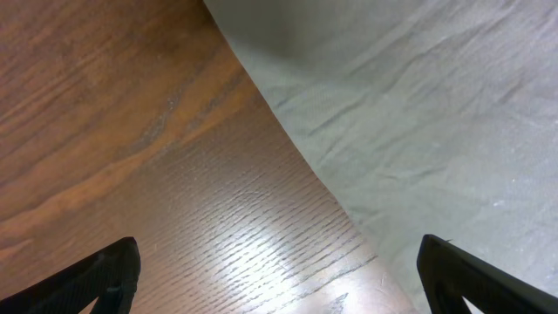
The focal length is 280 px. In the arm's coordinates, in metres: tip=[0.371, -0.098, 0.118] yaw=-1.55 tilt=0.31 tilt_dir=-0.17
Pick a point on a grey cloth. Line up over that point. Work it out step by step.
Grey cloth: at (407, 84)
Going straight down, the gripper lands at: (267, 181)
Offset right in the image ≈ 0.094 m
Offset up in the image ≈ 0.070 m
Image right, in the arm's axes = (cos(yaw), sin(yaw)) = (cos(-1.55), sin(-1.55)) = (0.021, -1.000)
Image up, in the arm's axes = (-sin(yaw), cos(yaw)) = (1.000, 0.021)
Move = offset right × image right + offset up × image up = 0.094 × (0.021, -1.000) + 0.070 × (1.000, 0.021) = (0.072, -0.093) m
New position = tip + move = (0.371, -0.098) + (0.072, -0.093) = (0.443, -0.191) m
Length of the move = √(0.072² + (-0.093)²) = 0.118 m
Lined up before moving (within 0.02 m)? 0.118 ≥ 0.02, so no
